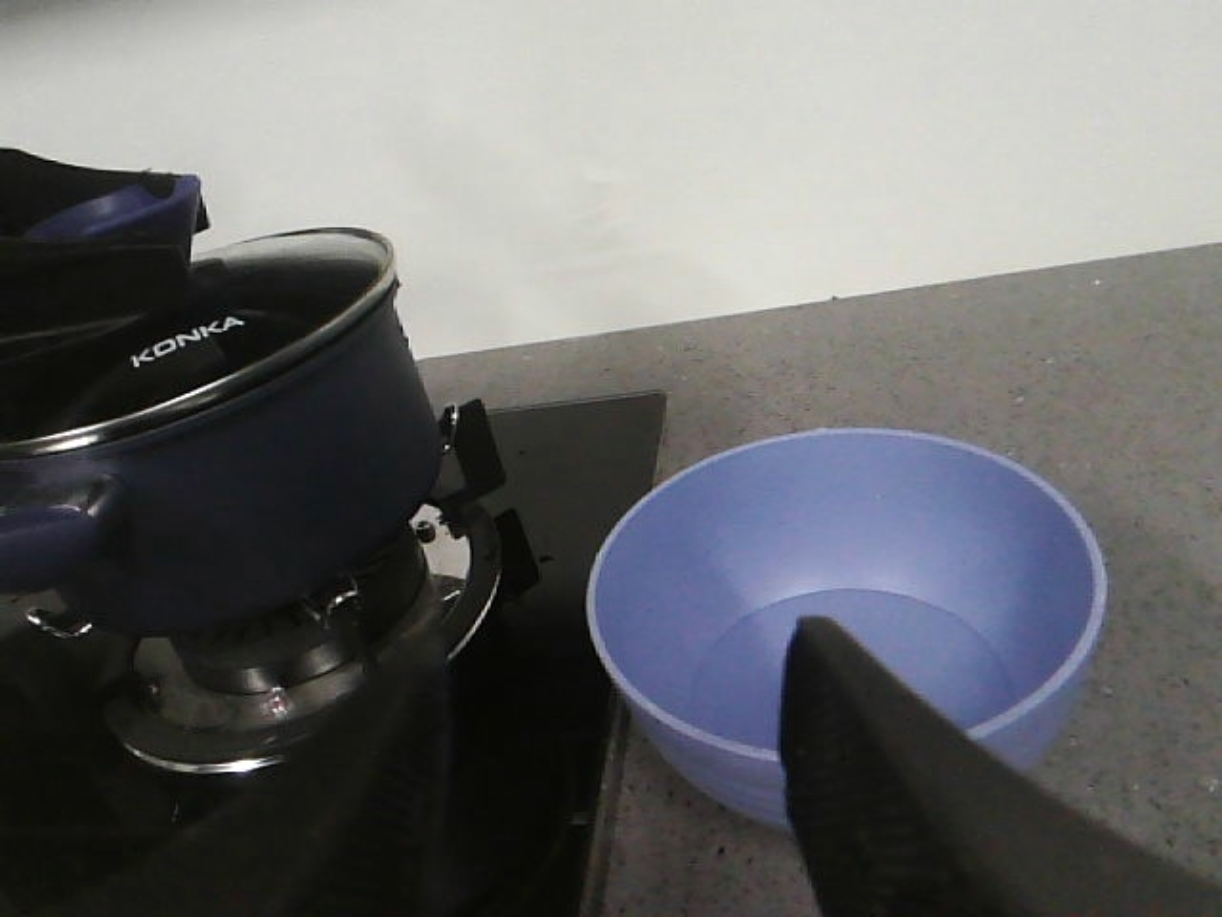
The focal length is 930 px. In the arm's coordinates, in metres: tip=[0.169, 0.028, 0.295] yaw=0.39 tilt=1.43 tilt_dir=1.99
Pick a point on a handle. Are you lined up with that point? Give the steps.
Handle: at (58, 524)
Where the gripper would land if lowered straight down: below the image
Offset right in the image ~ -0.173 m
Offset up in the image ~ 0.145 m
Image right, in the arm's axes = (cos(yaw), sin(yaw)) = (cos(0.39), sin(0.39)) = (0.925, 0.380)
Image up, in the arm's axes = (-sin(yaw), cos(yaw)) = (-0.380, 0.925)
Move = offset right * image right + offset up * image up = -0.173 * (0.925, 0.380) + 0.145 * (-0.380, 0.925) = (-0.215, 0.068) m
New position = tip + move = (0.169, 0.028) + (-0.215, 0.068) = (-0.046, 0.096) m
Distance to move = sqrt((-0.215)**2 + 0.068**2) = 0.225 m
Lined up (within 0.02 m)? 0.225 >= 0.02, so no
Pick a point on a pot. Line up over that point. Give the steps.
Pot: at (214, 453)
Where the gripper would land if lowered straight down: below the image
Offset right in the image ~ -0.139 m
Offset up in the image ~ 0.177 m
Image right, in the arm's axes = (cos(yaw), sin(yaw)) = (cos(0.39), sin(0.39)) = (0.925, 0.380)
Image up, in the arm's axes = (-sin(yaw), cos(yaw)) = (-0.380, 0.925)
Move = offset right * image right + offset up * image up = -0.139 * (0.925, 0.380) + 0.177 * (-0.380, 0.925) = (-0.196, 0.111) m
New position = tip + move = (0.169, 0.028) + (-0.196, 0.111) = (-0.027, 0.139) m
Distance to move = sqrt((-0.196)**2 + 0.111**2) = 0.225 m
Lined up before moving (within 0.02 m)? 0.225 >= 0.02, so no
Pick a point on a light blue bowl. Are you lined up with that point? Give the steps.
Light blue bowl: at (951, 562)
Where the gripper would land if lowered straight down: below the image
Offset right in the image ~ 0.093 m
Offset up in the image ~ 0.186 m
Image right, in the arm's axes = (cos(yaw), sin(yaw)) = (cos(0.39), sin(0.39)) = (0.925, 0.380)
Image up, in the arm's axes = (-sin(yaw), cos(yaw)) = (-0.380, 0.925)
Move = offset right * image right + offset up * image up = 0.093 * (0.925, 0.380) + 0.186 * (-0.380, 0.925) = (0.015, 0.207) m
New position = tip + move = (0.169, 0.028) + (0.015, 0.207) = (0.184, 0.235) m
Distance to move = sqrt(0.015**2 + 0.207**2) = 0.208 m
Lined up (within 0.02 m)? 0.208 >= 0.02, so no
